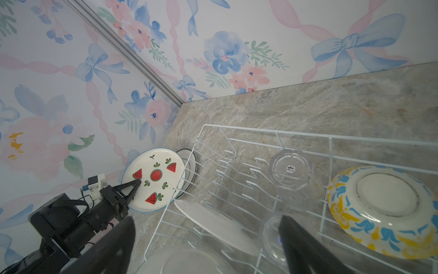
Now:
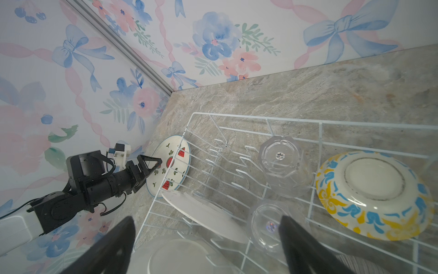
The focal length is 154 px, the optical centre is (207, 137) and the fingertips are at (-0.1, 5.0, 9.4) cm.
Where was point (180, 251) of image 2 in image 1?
[191, 261]
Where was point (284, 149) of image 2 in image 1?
[294, 162]
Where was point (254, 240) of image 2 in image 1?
[265, 253]
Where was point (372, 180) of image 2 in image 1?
[385, 195]
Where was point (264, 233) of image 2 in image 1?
[276, 246]
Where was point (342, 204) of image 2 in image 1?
[355, 219]
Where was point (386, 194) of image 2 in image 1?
[400, 211]
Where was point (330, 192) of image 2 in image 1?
[343, 207]
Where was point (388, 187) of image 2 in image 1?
[402, 203]
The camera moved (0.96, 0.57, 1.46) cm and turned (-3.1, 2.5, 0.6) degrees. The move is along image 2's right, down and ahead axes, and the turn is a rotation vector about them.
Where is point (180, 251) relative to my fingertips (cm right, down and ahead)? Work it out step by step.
In image 1: (191, 261)
Lens distortion: small
With the camera's turn undone = (191, 261) rotated by (3.1, -2.5, -0.6) degrees = (186, 249)
Shift in x = 186 - 180 = 6 px, too small to triangulate
Depth by eye ~ 29.1 cm
Right of the camera ~ -5.0 cm
Down from the camera ~ 20.2 cm
Offset = (right, down, depth) - fingertips = (-5.0, 20.2, 29.1) - (-0.1, 5.0, 9.4) = (-4.9, 15.2, 19.7) cm
Between the fingers? no
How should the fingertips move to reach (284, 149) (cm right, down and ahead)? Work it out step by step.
In image 1: (294, 162)
Lens distortion: small
With the camera's turn undone = (294, 162) rotated by (3.1, -2.5, -0.6) degrees = (285, 152)
Shift in y = 152 - 149 = 3 px, too small to triangulate
Depth by eye ~ 24.2 cm
Right of the camera = (x - centre x) * depth / focal length = (284 - 207) * 24.2 / 154 = 12.1 cm
Down from the camera = (y - centre y) * depth / focal length = (149 - 137) * 24.2 / 154 = 1.9 cm
Offset = (right, down, depth) - fingertips = (12.1, 1.9, 24.2) - (-0.1, 5.0, 9.4) = (12.2, -3.1, 14.8) cm
Between the fingers? no
